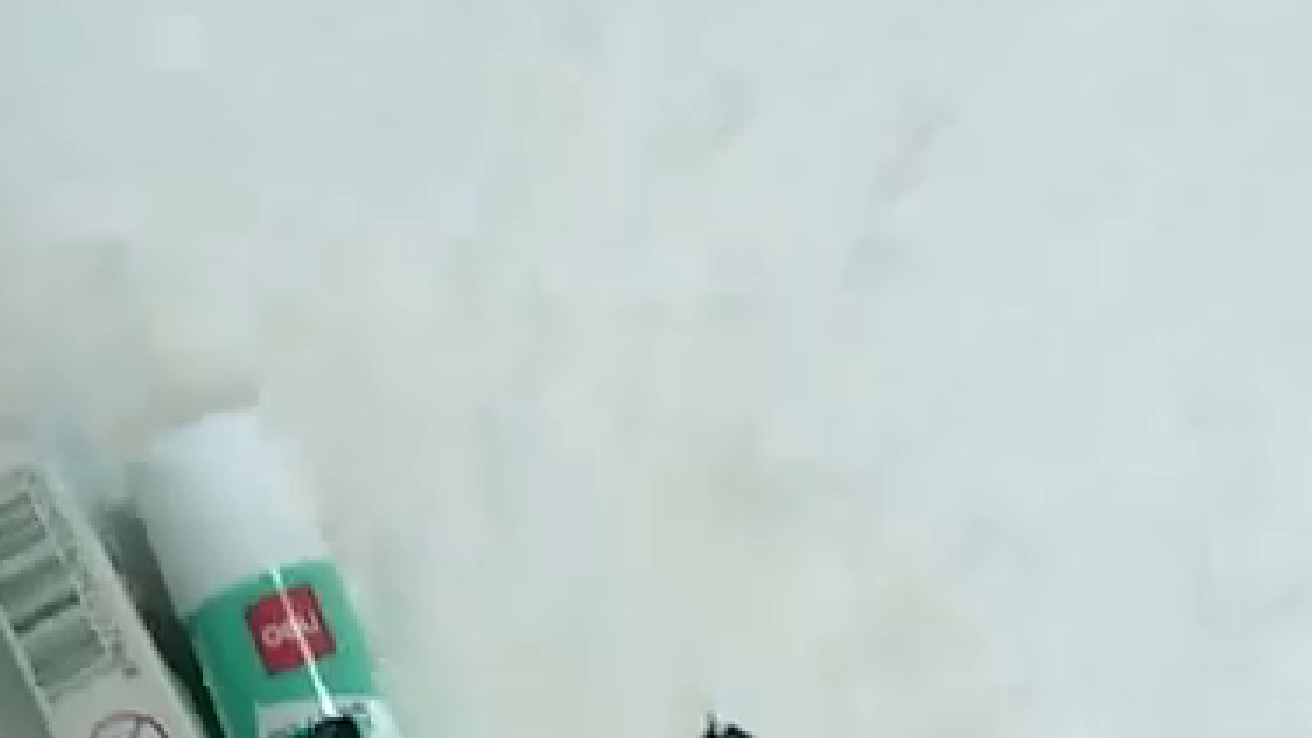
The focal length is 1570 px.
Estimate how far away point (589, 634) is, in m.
0.202
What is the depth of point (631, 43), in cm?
22.2
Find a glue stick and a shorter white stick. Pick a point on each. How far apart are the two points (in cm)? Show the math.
Glue stick: pixel (299, 631), depth ~ 18.6 cm
Shorter white stick: pixel (61, 634), depth ~ 18.9 cm
Offset in the image plane ~ 2.9 cm
Depth offset = 18.9 - 18.6 = 0.3 cm
Straight-line distance = sqrt(offset in the image plane**2 + depth offset**2) = sqrt(2.9**2 + 0.3**2) = 2.9 cm
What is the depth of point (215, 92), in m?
0.222
